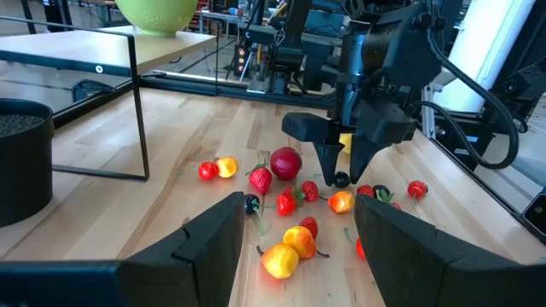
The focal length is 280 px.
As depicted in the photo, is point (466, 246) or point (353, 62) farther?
point (353, 62)

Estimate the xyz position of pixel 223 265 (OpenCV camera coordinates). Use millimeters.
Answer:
(-15, 31, 78)

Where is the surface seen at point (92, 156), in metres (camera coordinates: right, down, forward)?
(-0.272, 0.000, 0.407)

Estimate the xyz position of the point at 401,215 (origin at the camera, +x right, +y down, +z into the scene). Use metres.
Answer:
(0.039, 0.018, 0.084)

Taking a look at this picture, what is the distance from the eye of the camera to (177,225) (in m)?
0.312

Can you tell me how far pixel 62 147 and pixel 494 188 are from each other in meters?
0.717

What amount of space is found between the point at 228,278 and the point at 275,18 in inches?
25.82

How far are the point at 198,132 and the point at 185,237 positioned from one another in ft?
1.546

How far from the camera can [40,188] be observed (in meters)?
0.295

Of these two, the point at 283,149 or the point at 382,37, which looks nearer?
the point at 382,37

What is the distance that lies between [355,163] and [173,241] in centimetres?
34.2

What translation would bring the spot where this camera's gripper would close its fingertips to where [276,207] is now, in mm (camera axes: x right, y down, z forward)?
(-8, 48, 251)

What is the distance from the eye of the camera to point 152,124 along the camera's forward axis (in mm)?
523

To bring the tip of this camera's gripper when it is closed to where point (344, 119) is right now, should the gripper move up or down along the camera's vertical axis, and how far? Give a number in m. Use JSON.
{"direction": "up", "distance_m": 0.065}

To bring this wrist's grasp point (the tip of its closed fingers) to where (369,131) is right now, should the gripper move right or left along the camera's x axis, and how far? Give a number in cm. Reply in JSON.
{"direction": "right", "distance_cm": 9.2}

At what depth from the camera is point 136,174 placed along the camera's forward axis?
38.3cm

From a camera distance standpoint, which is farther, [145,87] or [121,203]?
[145,87]

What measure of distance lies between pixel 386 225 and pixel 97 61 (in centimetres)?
35.7

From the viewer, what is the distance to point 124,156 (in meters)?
0.418

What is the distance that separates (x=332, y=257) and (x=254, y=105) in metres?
0.460

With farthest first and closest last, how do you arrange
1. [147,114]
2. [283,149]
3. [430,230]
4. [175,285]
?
[147,114], [283,149], [430,230], [175,285]

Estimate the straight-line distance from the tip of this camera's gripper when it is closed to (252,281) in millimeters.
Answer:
186

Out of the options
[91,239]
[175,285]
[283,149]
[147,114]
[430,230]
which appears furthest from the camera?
[147,114]

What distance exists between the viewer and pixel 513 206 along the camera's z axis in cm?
43.7

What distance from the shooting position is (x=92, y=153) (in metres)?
0.416

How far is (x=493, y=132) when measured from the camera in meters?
0.826

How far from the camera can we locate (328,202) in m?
0.385
